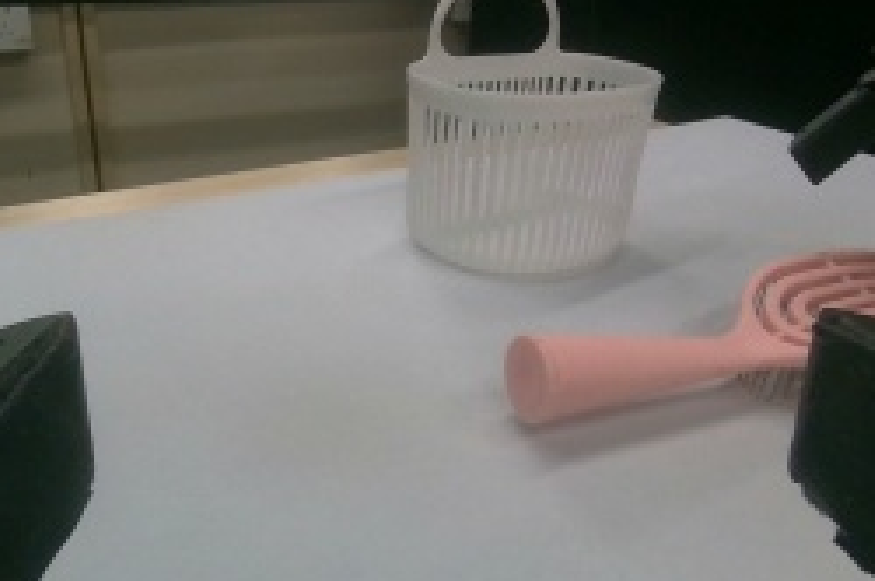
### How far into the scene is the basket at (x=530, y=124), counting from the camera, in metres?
approx. 0.342m

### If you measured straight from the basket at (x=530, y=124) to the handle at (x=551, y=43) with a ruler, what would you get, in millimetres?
approx. 115mm

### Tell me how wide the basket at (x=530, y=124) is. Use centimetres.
approx. 12.0cm

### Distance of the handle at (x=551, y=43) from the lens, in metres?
approx. 0.431m

